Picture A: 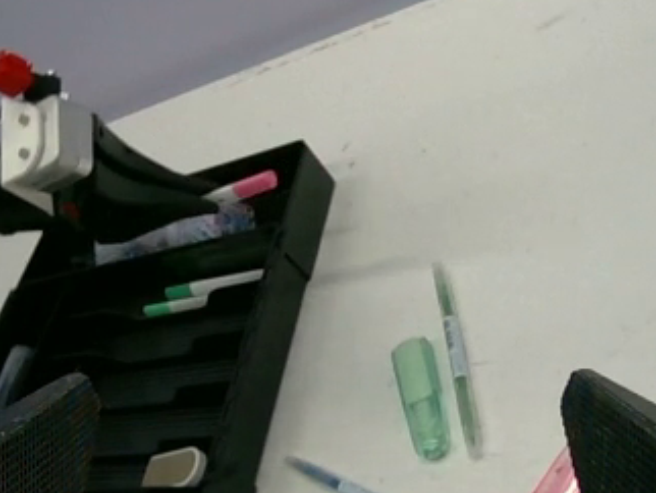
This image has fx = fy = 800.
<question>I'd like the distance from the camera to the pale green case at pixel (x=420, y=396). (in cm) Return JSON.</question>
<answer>{"estimate_cm": 50}</answer>
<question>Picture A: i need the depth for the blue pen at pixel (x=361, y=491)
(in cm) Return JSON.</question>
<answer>{"estimate_cm": 48}</answer>
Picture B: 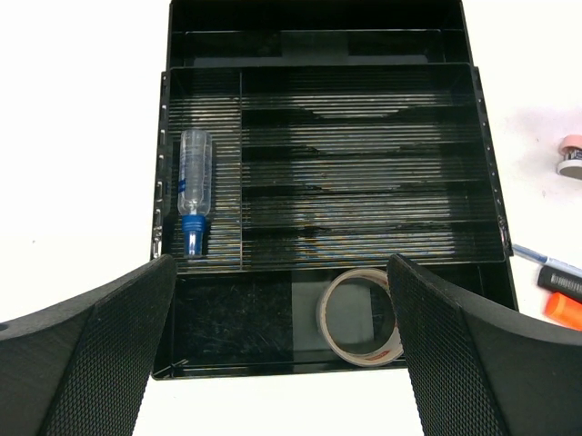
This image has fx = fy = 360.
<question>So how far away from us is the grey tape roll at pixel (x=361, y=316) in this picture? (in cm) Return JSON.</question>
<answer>{"estimate_cm": 35}</answer>
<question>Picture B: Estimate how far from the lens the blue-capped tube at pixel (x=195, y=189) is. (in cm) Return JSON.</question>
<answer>{"estimate_cm": 35}</answer>
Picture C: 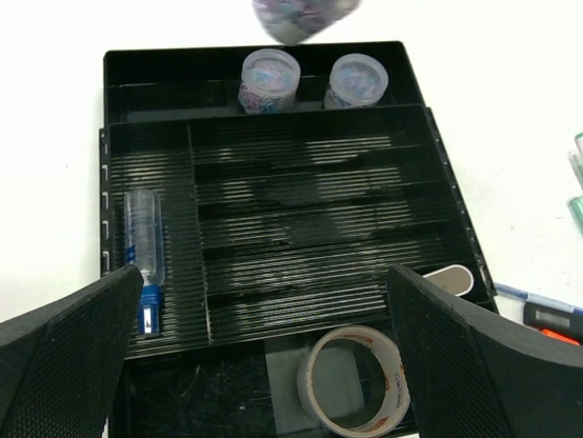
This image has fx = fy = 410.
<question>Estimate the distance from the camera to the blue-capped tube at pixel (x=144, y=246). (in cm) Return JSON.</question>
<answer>{"estimate_cm": 35}</answer>
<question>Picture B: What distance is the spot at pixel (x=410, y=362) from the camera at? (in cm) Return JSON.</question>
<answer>{"estimate_cm": 12}</answer>
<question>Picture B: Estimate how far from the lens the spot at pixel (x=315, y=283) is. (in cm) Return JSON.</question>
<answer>{"estimate_cm": 36}</answer>
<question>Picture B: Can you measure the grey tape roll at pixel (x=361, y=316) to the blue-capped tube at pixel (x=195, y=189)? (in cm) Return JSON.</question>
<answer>{"estimate_cm": 21}</answer>
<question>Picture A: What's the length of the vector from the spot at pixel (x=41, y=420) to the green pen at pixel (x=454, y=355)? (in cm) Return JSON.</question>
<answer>{"estimate_cm": 41}</answer>
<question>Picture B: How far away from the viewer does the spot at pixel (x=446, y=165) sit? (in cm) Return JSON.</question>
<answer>{"estimate_cm": 39}</answer>
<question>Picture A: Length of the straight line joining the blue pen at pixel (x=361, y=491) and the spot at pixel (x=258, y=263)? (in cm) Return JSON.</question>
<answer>{"estimate_cm": 24}</answer>
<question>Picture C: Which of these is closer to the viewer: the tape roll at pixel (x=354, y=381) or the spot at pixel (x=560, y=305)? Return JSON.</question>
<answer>{"estimate": "tape roll at pixel (x=354, y=381)"}</answer>
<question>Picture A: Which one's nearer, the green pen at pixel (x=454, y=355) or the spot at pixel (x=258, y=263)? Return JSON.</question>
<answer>{"estimate": "green pen at pixel (x=454, y=355)"}</answer>
